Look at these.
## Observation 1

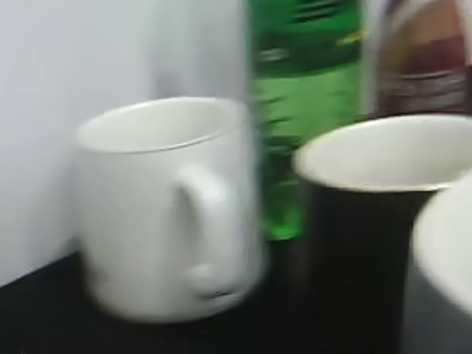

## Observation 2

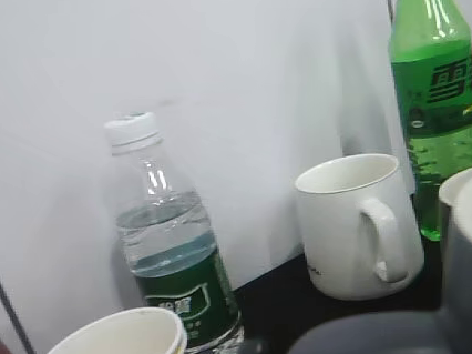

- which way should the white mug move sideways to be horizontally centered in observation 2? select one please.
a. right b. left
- b.
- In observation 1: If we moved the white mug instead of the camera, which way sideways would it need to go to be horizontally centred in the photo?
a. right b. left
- a.
